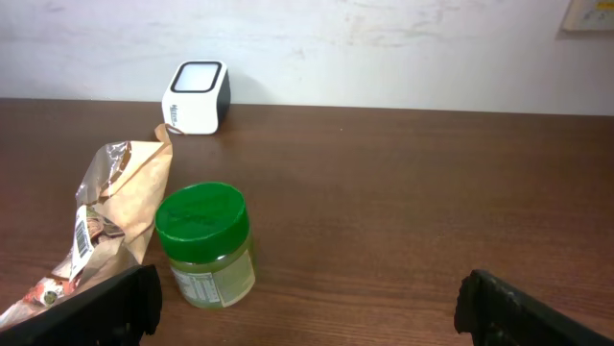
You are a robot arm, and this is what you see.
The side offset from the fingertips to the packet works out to 6.3 in left.
